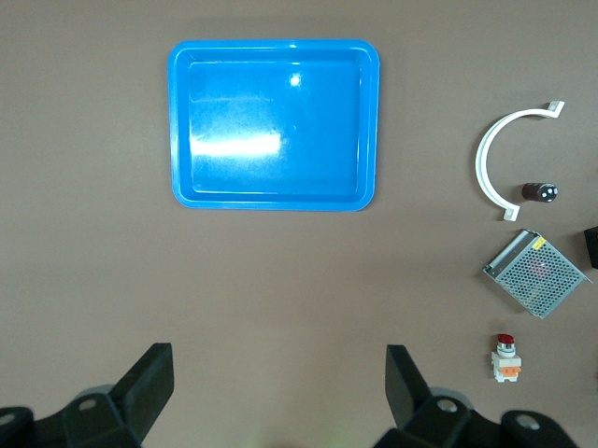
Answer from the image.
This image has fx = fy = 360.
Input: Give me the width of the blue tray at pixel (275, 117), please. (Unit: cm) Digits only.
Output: 33
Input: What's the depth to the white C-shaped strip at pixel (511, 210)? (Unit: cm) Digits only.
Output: 59
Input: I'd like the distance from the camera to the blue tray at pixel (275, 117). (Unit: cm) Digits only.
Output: 60
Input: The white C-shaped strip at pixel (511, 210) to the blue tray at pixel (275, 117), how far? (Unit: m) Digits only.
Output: 0.42
